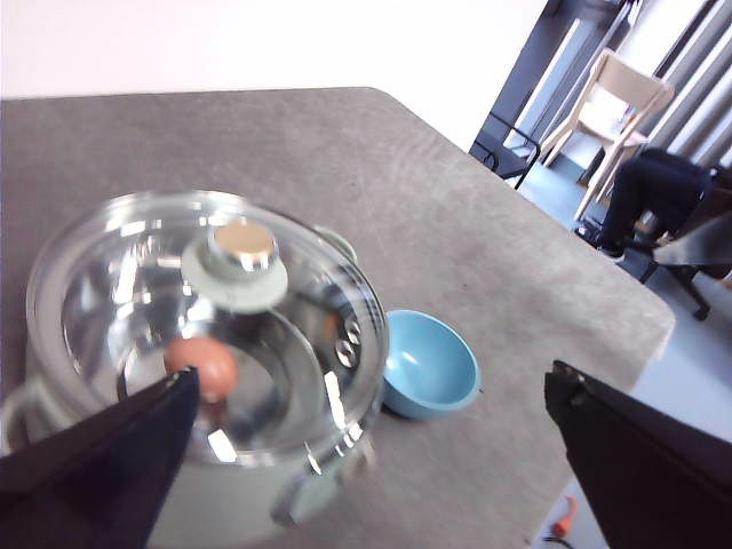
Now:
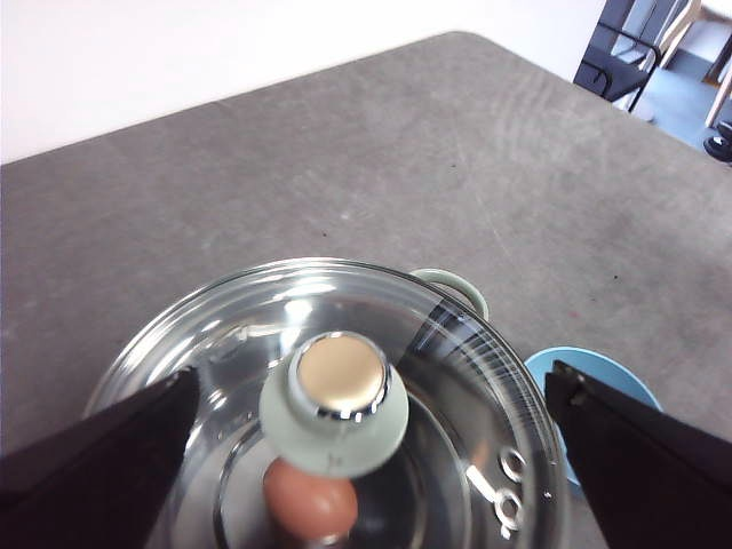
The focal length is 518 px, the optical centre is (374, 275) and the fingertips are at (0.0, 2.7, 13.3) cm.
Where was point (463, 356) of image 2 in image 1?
[327, 279]
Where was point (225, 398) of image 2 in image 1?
[150, 294]
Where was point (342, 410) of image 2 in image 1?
[242, 260]
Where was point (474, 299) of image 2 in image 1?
[348, 250]
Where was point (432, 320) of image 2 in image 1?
[309, 256]
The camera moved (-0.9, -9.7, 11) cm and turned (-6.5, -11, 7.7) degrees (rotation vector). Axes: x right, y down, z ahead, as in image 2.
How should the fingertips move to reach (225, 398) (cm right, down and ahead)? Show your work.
Same point in image 1: (150, 294)
Lens distortion: small
Without the rotation = (150, 294) rotated by (6.5, 11, -7.7) degrees = (261, 257)
Disparity in y = 257 - 398 = -141 px
Pixels from centre = 257 - 275 = -18 px
Depth = (focal length * move down - pixels from centre * move ahead) / disparity = (518 * (-9.7) - (-18) * 11) / (-141) = (-5024.6 - (-198)) / (-141) = -4826.6 / (-141) = 34.2 cm
Right of the camera = (x - centre x) * depth / focal length = (225 - 374) * 34.2 / 518 = -9.8 cm
Down from the camera = (y - centre y) * depth / focal length = (398 - 275) * 34.2 / 518 = 8.1 cm
From the fingertips = (right, down, depth) - fingertips = (-9.8, 8.1, 34.2) - (0.0, 2.7, 13.3) = (-9.8, 5.4, 20.9) cm
Between the fingers? no
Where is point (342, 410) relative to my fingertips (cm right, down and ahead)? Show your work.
Same point in image 1: (242, 260)
Lens distortion: small
Without the rotation = (242, 260) rotated by (6.5, 11, -7.7) degrees = (339, 213)
Disparity in y = 213 - 410 = -197 px
Pixels from centre = 213 - 275 = -62 px
Depth = (focal length * move down - pixels from centre * move ahead) / disparity = (518 * (-9.7) - (-62) * 11) / (-197) = (-5024.6 - (-682)) / (-197) = -4342.6 / (-197) = 22.0 cm
Right of the camera = (x - centre x) * depth / focal length = (342 - 374) * 22.0 / 518 = -1.4 cm
Down from the camera = (y - centre y) * depth / focal length = (410 - 275) * 22.0 / 518 = 5.7 cm
From the fingertips = (right, down, depth) - fingertips = (-1.4, 5.7, 22.0) - (0.0, 2.7, 13.3) = (-1.4, 3.0, 8.7) cm
Between the fingers? no
